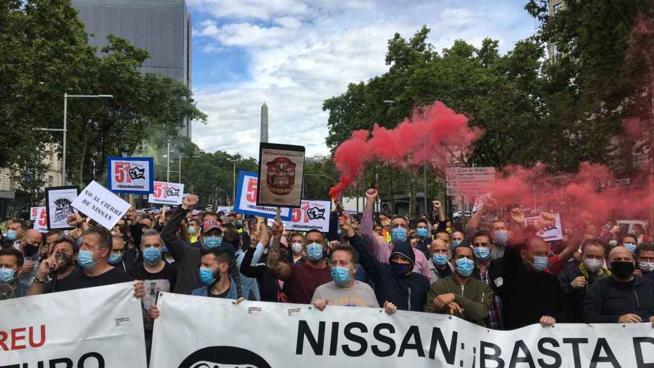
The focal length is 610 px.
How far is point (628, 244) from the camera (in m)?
7.629
